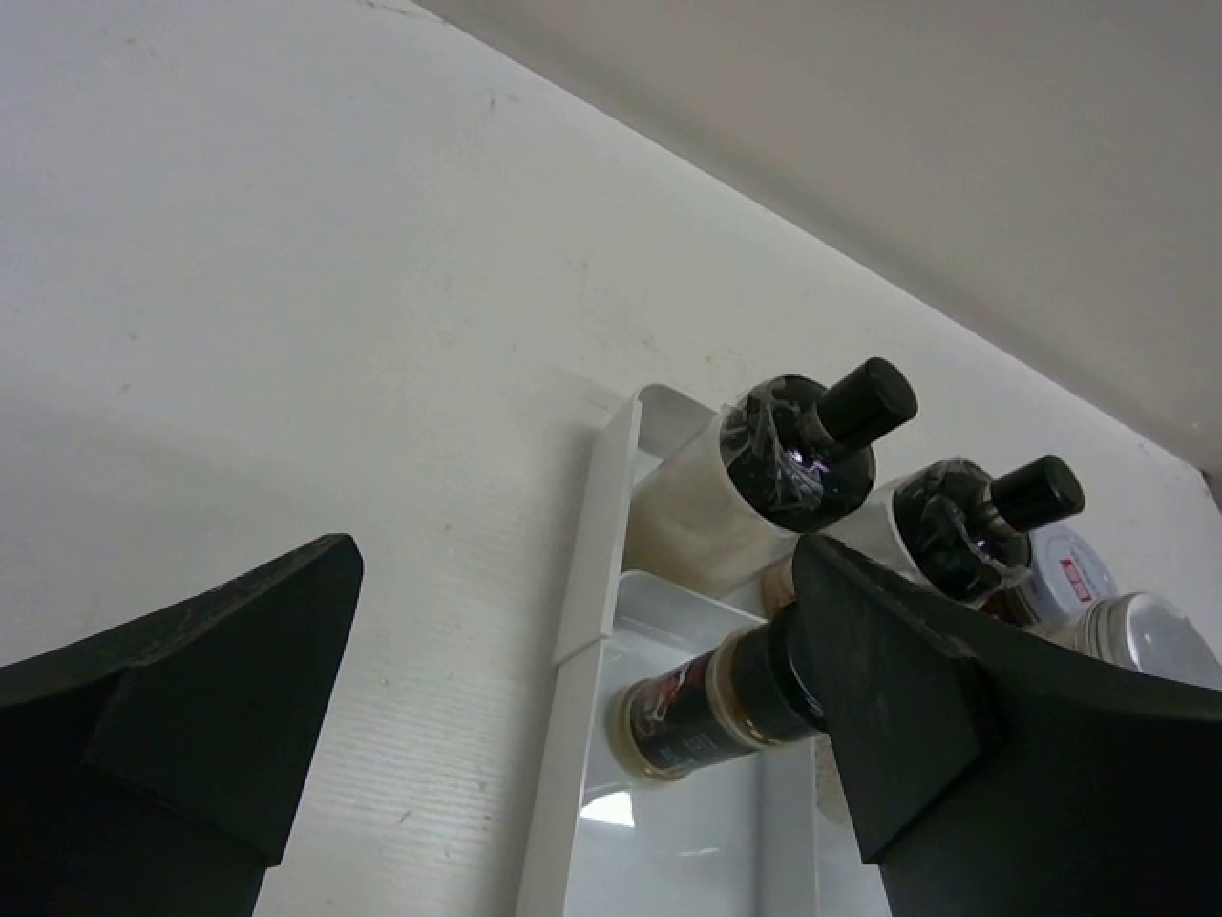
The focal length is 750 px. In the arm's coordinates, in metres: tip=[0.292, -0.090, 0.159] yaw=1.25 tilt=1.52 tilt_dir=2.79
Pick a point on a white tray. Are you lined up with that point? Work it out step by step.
White tray: pixel (718, 841)
Going straight down, the gripper lands at: (369, 741)
Error right in the image ≈ 0.141 m
Error up in the image ≈ -0.021 m
Image right, in the arm's axes = (cos(yaw), sin(yaw)) = (cos(1.25), sin(1.25)) = (0.315, 0.949)
Image up, in the arm's axes = (-sin(yaw), cos(yaw)) = (-0.949, 0.315)
Move = error right * image right + error up * image up = 0.141 * (0.315, 0.949) + (-0.021) * (-0.949, 0.315) = (0.064, 0.127) m
New position = tip + move = (0.292, -0.090) + (0.064, 0.127) = (0.356, 0.037) m
Distance to move = sqrt(0.064^2 + 0.127^2) = 0.142 m
Lined up (within 0.02 m)? 0.142 >= 0.02, so no
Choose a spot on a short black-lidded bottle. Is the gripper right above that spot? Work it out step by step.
Short black-lidded bottle: pixel (948, 526)
Going straight down, the gripper lands at: (369, 741)
Error right in the image ≈ 0.183 m
Error up in the image ≈ 0.079 m
Image right, in the arm's axes = (cos(yaw), sin(yaw)) = (cos(1.25), sin(1.25)) = (0.315, 0.949)
Image up, in the arm's axes = (-sin(yaw), cos(yaw)) = (-0.949, 0.315)
Move = error right * image right + error up * image up = 0.183 * (0.315, 0.949) + 0.079 * (-0.949, 0.315) = (-0.017, 0.199) m
New position = tip + move = (0.292, -0.090) + (-0.017, 0.199) = (0.275, 0.109) m
Distance to move = sqrt((-0.017)^2 + 0.199^2) = 0.200 m
Lined up (within 0.02 m)? 0.200 >= 0.02, so no
